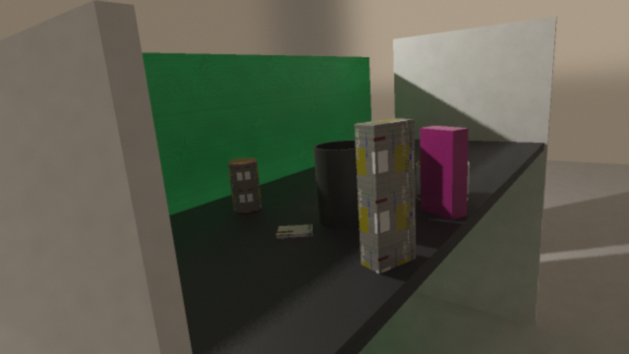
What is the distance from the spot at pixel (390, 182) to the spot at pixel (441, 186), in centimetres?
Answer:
25.8
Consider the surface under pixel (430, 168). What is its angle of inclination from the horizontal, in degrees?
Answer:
90
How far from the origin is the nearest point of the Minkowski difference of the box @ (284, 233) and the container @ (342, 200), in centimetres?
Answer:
2.1
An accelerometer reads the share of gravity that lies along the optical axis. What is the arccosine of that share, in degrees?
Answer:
77
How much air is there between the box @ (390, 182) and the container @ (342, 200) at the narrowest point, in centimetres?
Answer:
11.8
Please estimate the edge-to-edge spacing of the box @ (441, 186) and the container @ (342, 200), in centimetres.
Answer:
10.4
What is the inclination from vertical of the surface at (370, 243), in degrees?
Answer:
0
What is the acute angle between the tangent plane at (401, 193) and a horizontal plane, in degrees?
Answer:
90
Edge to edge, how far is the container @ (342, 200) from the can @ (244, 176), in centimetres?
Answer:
15.9
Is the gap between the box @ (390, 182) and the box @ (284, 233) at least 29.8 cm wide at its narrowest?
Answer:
No.
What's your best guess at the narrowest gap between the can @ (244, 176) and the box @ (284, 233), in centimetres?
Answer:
13.6
